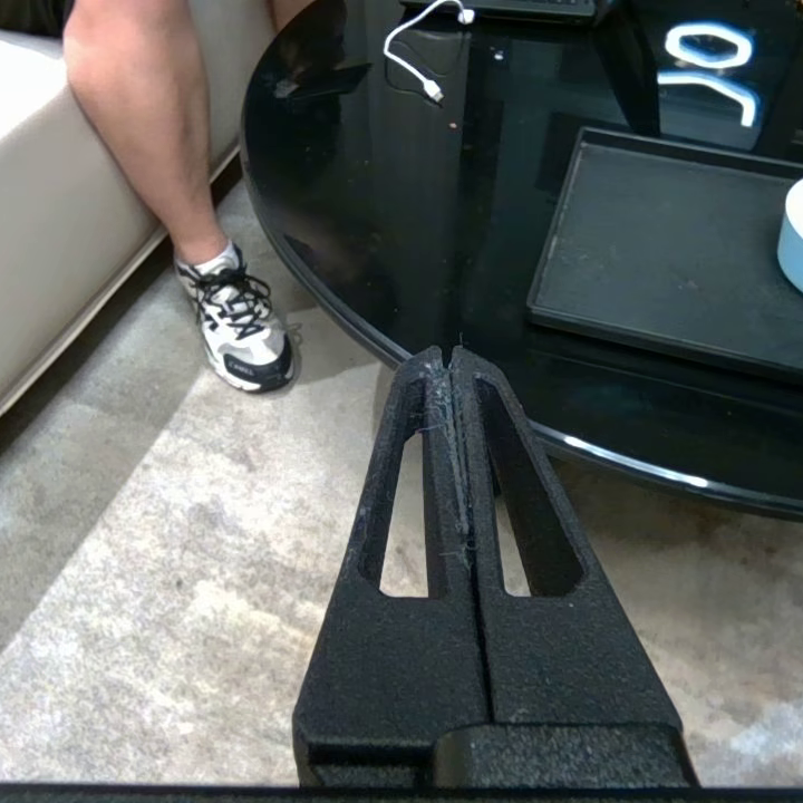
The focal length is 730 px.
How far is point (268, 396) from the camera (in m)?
1.060
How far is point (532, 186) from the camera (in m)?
0.613
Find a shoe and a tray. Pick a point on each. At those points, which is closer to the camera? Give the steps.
Shoe: at (247, 338), depth ≈ 99.0 cm
Tray: at (658, 280), depth ≈ 53.2 cm
Comparison: 53.2 < 99.0
Closer to the camera: tray
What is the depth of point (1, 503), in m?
0.957
